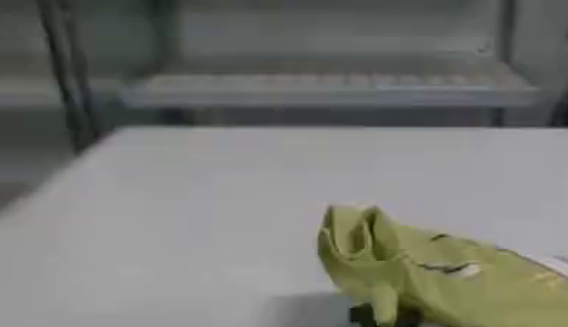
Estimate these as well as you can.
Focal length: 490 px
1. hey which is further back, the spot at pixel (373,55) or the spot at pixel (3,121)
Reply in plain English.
Between the spot at pixel (373,55) and the spot at pixel (3,121), the object deeper in the scene is the spot at pixel (373,55).
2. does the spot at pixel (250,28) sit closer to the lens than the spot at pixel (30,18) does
no
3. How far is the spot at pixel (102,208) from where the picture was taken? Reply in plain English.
The spot at pixel (102,208) is at a depth of 17.5 inches.
